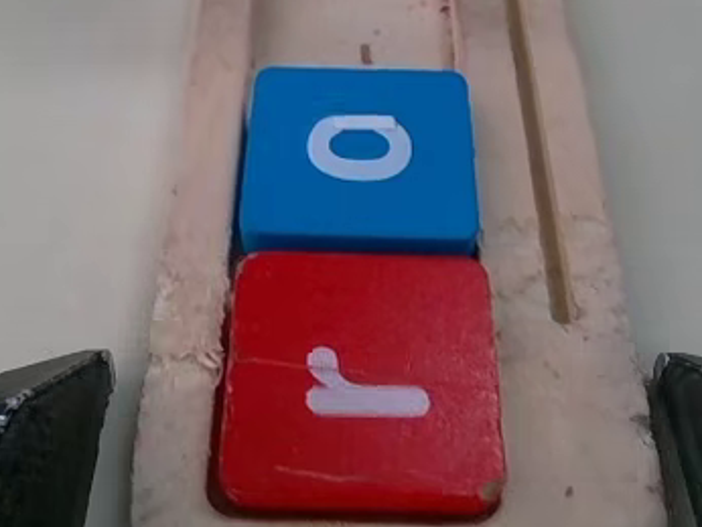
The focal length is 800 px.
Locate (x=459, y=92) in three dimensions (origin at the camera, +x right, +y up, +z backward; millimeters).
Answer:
(15, 24, -116)

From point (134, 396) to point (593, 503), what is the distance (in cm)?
5.6

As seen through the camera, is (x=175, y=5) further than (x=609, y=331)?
Yes

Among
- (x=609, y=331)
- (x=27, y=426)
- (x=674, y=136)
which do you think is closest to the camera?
(x=27, y=426)

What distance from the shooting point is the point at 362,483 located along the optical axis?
8.4cm

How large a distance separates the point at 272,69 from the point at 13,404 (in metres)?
0.06

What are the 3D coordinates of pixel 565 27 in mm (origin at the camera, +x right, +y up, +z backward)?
(33, 37, -131)

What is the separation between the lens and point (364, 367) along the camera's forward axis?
0.300 ft

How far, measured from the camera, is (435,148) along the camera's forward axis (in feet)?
0.36

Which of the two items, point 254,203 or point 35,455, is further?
point 254,203

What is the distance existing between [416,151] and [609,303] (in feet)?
0.10

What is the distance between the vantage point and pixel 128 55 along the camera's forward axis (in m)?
0.13

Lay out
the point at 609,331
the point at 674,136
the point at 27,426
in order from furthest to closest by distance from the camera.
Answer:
the point at 674,136, the point at 609,331, the point at 27,426

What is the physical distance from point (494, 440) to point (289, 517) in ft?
0.08

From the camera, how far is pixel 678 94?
12.8cm

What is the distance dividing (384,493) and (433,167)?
0.04m

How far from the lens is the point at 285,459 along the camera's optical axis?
0.09 meters

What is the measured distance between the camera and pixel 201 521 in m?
0.09

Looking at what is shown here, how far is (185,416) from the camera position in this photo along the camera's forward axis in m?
0.09

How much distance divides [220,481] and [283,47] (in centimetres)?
7.1

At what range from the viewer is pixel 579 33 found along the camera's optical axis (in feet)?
0.45

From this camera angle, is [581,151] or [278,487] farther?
[581,151]

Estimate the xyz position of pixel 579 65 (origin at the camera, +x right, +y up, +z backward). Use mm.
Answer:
(36, 31, -131)
